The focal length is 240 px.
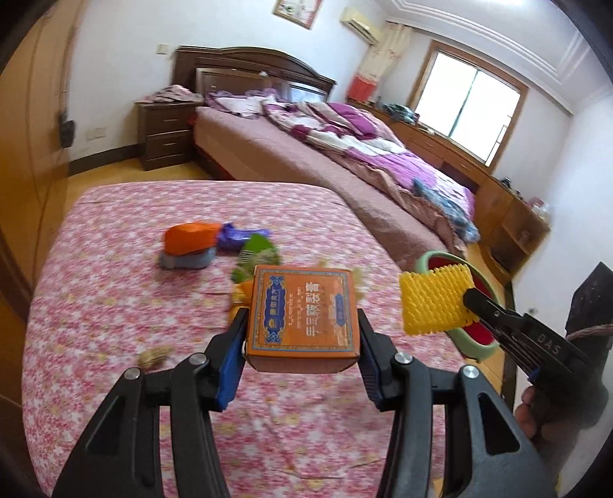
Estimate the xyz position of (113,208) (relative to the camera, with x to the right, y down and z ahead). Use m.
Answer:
(-0.321, -0.076, 0.295)

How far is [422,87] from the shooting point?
2559 mm

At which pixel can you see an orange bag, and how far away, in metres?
(192, 237), 0.231 metres

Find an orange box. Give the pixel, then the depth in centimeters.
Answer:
(302,318), 9.8 centimeters

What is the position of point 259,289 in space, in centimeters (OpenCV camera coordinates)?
(-2.0, 1.7, 10.5)

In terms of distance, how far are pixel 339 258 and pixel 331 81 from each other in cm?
315.7

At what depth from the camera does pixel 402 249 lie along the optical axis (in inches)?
31.72

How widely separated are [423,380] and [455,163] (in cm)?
324.0

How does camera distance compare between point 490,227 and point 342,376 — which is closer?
point 342,376

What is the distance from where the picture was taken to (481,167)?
2.42m

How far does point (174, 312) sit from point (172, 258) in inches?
2.73

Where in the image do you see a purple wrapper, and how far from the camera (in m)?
[239,233], 0.311 m

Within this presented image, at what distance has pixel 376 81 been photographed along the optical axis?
2.71 m

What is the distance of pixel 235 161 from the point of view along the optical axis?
126.9cm

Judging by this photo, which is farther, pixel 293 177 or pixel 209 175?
pixel 209 175

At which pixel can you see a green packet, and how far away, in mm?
(256,254), 280 mm

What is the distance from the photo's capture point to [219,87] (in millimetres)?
1569

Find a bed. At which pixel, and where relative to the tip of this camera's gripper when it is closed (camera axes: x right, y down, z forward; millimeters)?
(344, 164), offset (202, -471, 964)

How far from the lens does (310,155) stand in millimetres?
1108

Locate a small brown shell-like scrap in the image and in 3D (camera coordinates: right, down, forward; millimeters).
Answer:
(155, 356), at (-134, 93, 166)

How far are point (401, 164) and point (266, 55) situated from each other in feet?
5.67

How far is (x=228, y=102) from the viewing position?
5.050ft

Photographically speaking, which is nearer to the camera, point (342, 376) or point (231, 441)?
point (231, 441)
